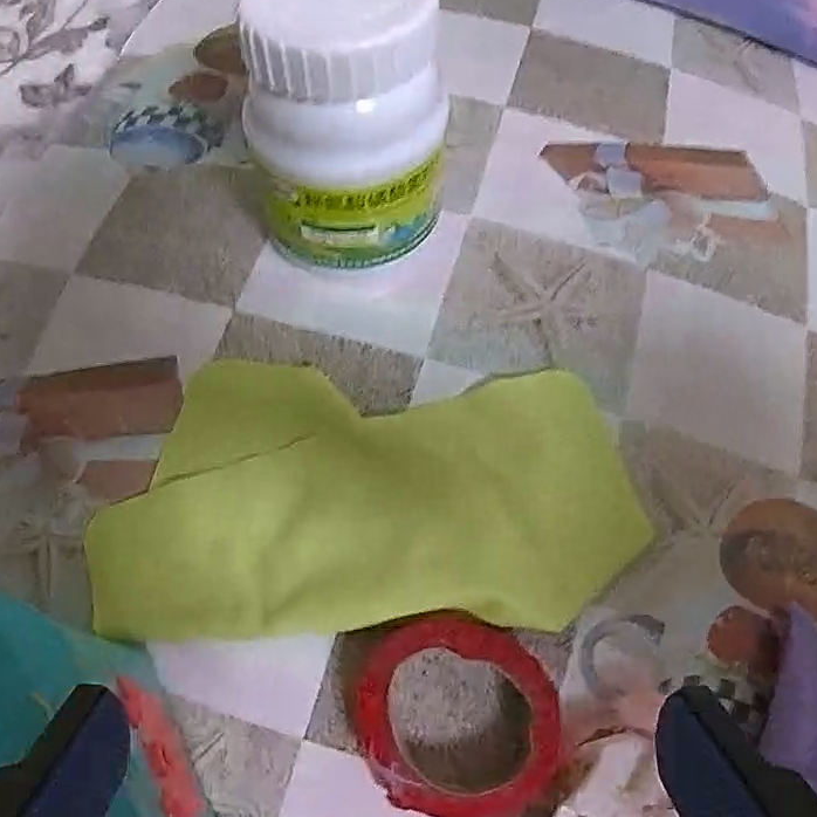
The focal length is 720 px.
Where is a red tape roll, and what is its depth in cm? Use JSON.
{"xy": [446, 631], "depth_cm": 19.2}
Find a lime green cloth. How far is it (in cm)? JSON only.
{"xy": [283, 514], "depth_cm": 21.2}
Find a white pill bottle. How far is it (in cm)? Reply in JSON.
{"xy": [348, 108], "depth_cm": 16.0}
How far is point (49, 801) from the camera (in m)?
0.080
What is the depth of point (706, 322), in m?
0.233
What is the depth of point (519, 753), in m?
0.195
